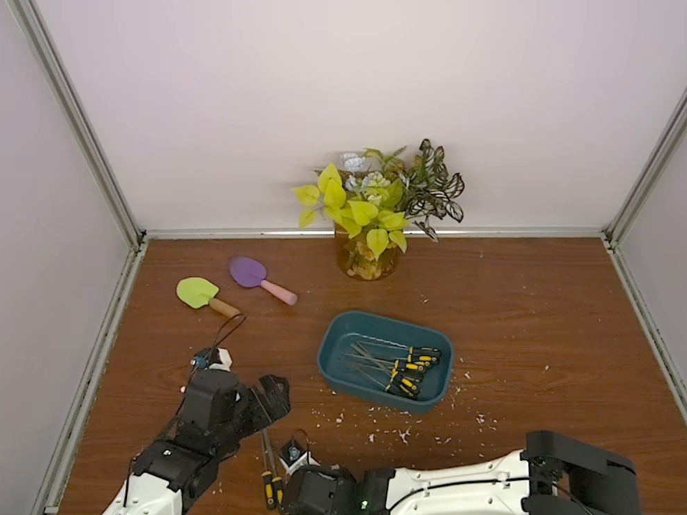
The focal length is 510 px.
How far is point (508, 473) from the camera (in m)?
0.495
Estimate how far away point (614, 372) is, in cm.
100.1
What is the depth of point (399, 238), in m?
0.958
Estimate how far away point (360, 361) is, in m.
1.011
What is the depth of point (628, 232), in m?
1.232
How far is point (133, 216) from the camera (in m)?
1.238
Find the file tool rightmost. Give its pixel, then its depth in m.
(412, 349), 1.009 m
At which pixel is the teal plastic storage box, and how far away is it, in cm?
(385, 361), 99.5 cm
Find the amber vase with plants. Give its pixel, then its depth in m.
(375, 197), 1.038 m
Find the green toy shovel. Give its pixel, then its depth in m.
(199, 294), 1.126 m
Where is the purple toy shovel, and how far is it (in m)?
(252, 275), 1.168 m
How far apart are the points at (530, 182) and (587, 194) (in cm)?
14.0
